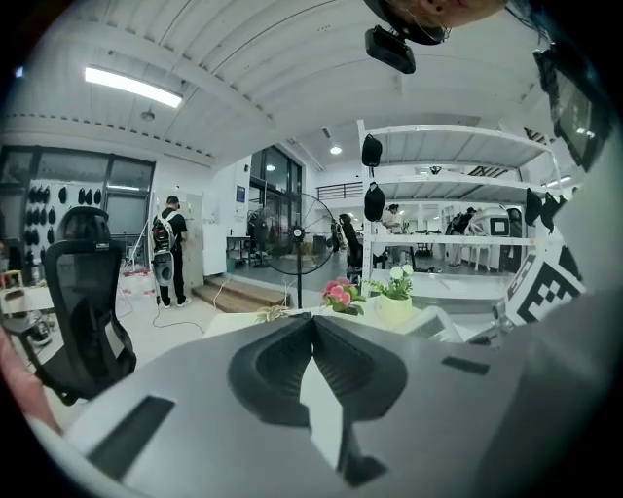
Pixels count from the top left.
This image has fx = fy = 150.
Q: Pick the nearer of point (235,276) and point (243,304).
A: point (243,304)
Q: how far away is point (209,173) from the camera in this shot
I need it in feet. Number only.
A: 9.1
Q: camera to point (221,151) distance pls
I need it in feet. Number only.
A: 8.3
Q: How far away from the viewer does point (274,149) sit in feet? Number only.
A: 17.2
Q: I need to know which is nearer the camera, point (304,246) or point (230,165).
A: point (304,246)
